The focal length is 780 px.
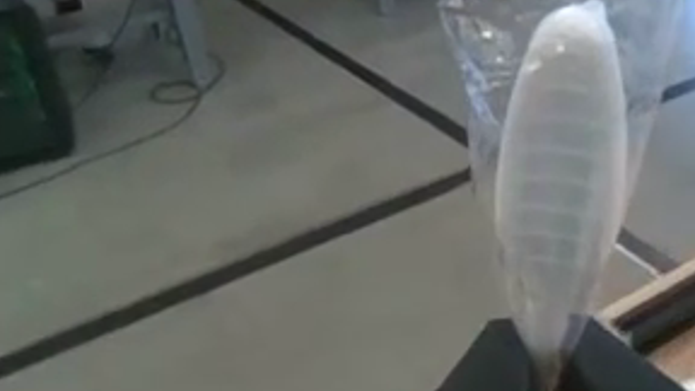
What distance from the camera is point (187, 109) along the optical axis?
2.97 m

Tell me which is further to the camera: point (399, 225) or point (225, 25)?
point (225, 25)

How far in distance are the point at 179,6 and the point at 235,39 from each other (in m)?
0.49

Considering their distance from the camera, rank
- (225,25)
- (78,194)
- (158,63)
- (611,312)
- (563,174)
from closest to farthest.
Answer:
(563,174) < (611,312) < (78,194) < (158,63) < (225,25)

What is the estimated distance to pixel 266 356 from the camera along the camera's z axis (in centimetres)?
177.3

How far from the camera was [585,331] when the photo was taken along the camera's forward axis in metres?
0.10

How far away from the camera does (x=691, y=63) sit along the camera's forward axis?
9.308ft

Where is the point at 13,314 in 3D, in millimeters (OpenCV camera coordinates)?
(-799, 293, 2042)

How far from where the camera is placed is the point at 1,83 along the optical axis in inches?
103.46

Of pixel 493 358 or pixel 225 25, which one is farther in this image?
pixel 225 25

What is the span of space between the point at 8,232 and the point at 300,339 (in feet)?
3.42

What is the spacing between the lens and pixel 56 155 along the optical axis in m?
2.76

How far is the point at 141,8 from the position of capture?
3.49m

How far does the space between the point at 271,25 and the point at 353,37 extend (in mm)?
435

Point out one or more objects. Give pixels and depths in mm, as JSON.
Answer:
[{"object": "wrapped white toothbrush", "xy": [558, 167], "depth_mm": 82}]

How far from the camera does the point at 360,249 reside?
6.809ft

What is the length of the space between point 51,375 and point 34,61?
1.22 m

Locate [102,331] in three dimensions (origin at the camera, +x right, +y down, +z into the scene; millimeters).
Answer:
(-561, 321, 1934)
